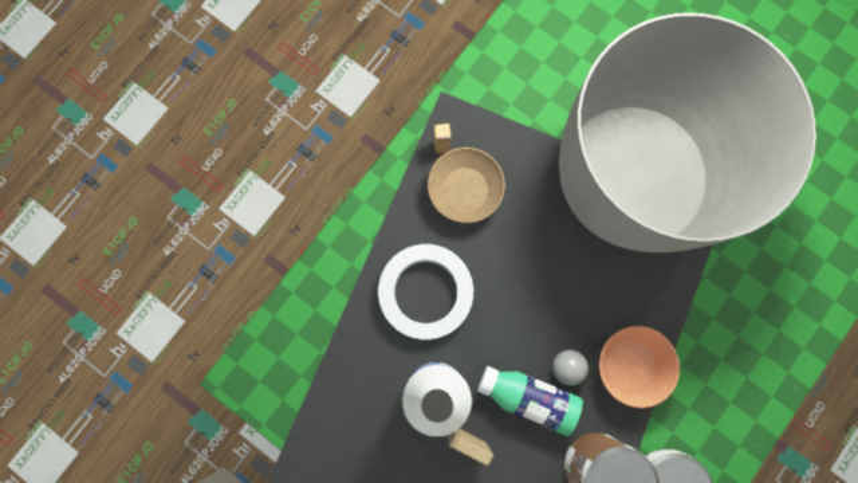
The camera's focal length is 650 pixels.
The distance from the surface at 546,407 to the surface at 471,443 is 10.0 centimetres.
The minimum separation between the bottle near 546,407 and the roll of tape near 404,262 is 5.7 centimetres.
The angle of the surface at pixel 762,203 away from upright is 2 degrees.
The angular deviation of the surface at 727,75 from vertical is 4 degrees.
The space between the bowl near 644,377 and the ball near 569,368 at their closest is 1.4 centimetres.
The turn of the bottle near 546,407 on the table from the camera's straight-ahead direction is 67 degrees.
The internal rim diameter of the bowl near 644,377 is 8.7 centimetres.
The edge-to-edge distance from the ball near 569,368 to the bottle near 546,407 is 0.8 centimetres.
